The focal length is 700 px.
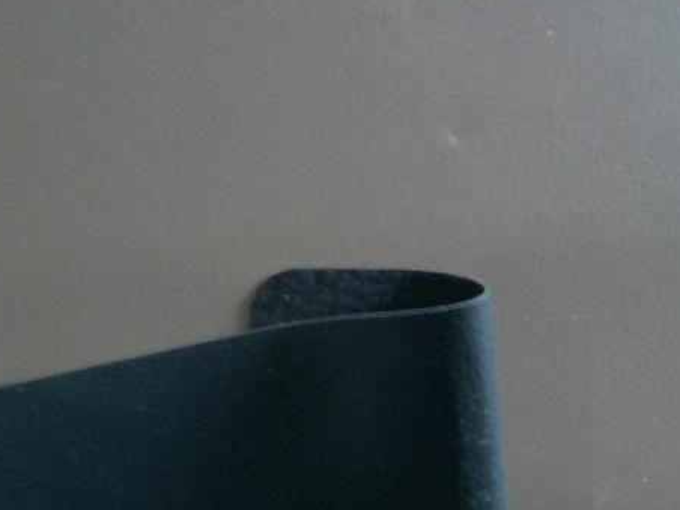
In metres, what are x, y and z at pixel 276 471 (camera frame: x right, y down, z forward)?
(-0.014, 0.048, 0.156)

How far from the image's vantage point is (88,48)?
14.8 cm

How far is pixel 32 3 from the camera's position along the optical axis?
0.480 feet

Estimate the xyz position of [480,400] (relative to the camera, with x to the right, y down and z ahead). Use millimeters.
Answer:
(32, 33, 155)

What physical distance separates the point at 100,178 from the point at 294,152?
0.042m

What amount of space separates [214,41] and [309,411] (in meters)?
0.082

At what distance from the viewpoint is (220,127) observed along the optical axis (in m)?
0.150

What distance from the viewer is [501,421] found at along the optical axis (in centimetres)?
16.2

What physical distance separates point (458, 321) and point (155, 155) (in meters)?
0.074

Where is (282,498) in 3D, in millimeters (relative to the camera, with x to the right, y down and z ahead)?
(-13, 54, 157)

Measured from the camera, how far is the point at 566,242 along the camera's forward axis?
15.4cm

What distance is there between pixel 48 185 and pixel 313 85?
0.061 m

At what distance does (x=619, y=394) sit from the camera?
0.527 ft

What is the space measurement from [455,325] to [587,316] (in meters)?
0.033

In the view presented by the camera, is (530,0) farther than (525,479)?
No

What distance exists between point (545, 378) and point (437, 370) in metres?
0.029

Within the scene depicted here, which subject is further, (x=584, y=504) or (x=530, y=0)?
(x=584, y=504)

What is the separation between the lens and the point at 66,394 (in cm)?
15.9

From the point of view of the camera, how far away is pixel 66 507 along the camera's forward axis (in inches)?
6.40

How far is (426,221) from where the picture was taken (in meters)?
0.154
